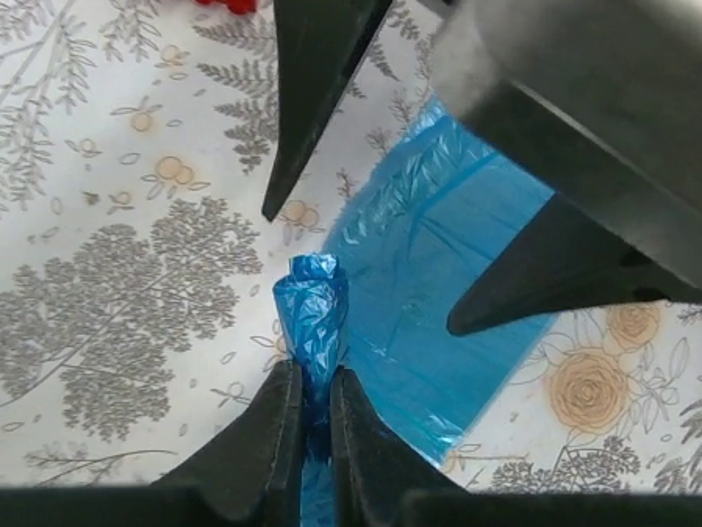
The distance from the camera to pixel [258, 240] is 281 millimeters.
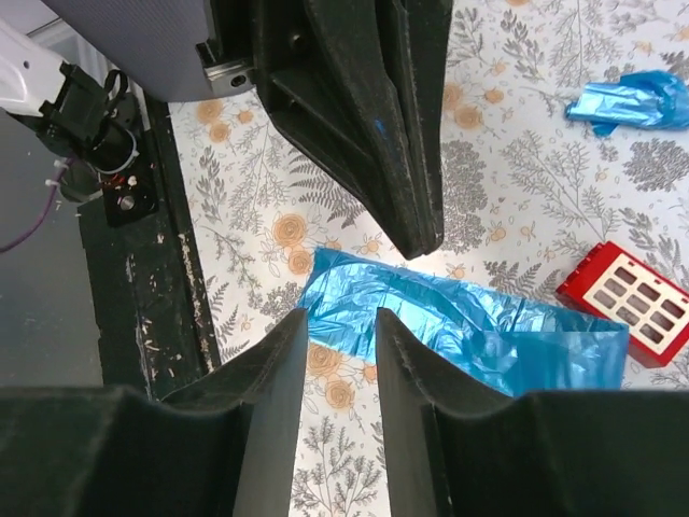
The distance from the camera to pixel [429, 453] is 64 millimeters.
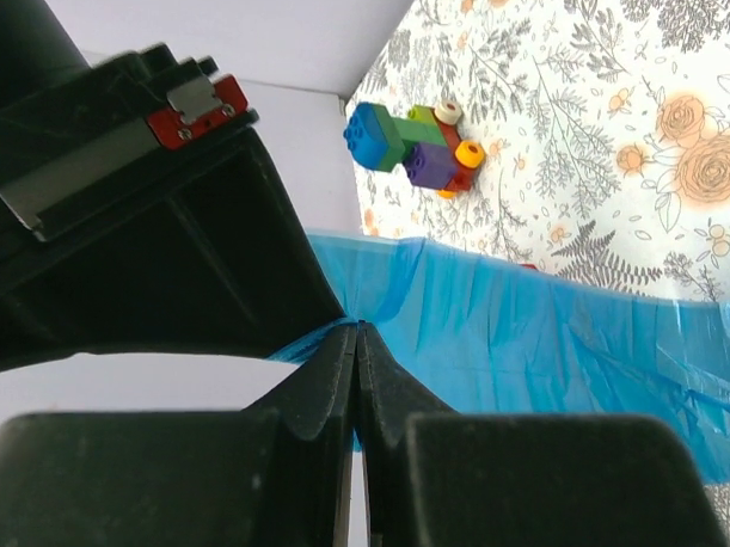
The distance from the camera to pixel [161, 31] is 650 millimeters.
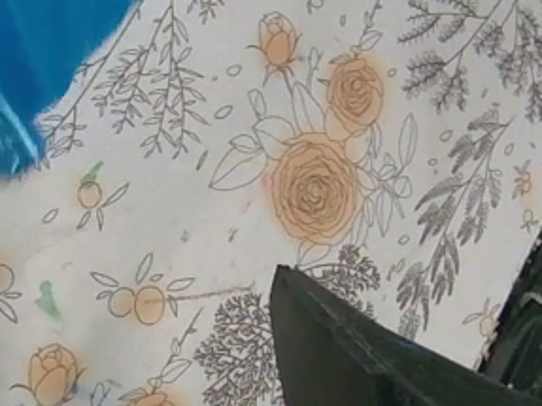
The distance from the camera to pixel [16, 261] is 217 millimeters.
